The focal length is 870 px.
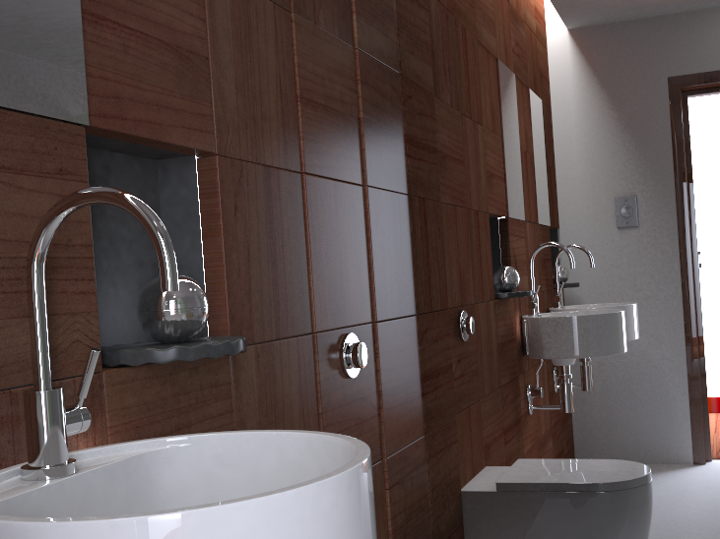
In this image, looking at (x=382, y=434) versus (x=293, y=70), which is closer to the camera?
(x=293, y=70)

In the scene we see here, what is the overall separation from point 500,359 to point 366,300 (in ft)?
1.43

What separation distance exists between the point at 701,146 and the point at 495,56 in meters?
0.56

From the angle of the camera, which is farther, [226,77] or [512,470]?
[512,470]

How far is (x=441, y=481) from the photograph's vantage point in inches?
89.6

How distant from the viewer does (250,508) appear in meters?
0.74

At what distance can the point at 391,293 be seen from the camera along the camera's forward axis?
2.13 m

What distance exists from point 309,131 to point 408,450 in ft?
2.80

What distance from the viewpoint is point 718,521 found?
202 centimetres

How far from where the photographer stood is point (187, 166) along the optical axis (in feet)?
4.83

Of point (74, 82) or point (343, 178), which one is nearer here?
point (74, 82)

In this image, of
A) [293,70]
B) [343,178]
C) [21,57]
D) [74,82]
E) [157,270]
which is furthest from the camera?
[343,178]

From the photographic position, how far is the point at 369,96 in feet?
6.85

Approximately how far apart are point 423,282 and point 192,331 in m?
1.11

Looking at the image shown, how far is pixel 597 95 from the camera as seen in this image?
6.94ft

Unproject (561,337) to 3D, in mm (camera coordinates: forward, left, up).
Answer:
(2154, -505, -171)

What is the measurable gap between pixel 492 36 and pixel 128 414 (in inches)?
56.8

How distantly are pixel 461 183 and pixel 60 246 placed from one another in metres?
1.33

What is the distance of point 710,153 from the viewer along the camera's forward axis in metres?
2.02

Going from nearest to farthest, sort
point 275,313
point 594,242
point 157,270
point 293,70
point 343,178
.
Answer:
point 157,270 → point 275,313 → point 293,70 → point 343,178 → point 594,242

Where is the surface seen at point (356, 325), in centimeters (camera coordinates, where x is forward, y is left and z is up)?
(193, 1, -12)

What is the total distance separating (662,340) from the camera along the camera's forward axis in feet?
6.76

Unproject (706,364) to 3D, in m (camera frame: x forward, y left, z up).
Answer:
(2.02, -0.82, -0.23)
